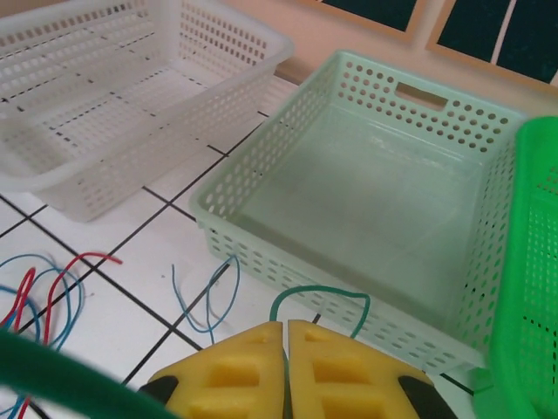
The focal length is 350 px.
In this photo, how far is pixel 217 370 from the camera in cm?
7.0

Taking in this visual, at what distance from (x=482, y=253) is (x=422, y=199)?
4.22 inches

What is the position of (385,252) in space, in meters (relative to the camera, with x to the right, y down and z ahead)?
(0.113, 0.042, 0.362)

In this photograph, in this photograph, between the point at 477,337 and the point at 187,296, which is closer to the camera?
the point at 477,337

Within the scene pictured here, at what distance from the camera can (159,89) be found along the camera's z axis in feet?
1.646

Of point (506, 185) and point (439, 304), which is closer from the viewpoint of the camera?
point (439, 304)

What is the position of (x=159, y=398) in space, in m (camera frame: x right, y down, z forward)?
(-0.020, 0.031, 0.057)

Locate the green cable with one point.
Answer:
[321,289]

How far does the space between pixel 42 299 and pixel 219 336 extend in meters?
0.160

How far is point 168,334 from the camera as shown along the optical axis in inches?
11.52

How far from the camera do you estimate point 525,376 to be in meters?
0.296

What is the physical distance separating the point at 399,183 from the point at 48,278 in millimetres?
392

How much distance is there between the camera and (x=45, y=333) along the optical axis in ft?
0.914

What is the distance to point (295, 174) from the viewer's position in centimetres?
42.1

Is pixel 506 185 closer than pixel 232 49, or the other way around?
pixel 506 185

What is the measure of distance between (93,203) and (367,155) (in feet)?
1.074

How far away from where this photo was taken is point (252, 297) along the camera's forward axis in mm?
321

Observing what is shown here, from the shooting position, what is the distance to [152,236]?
352 millimetres
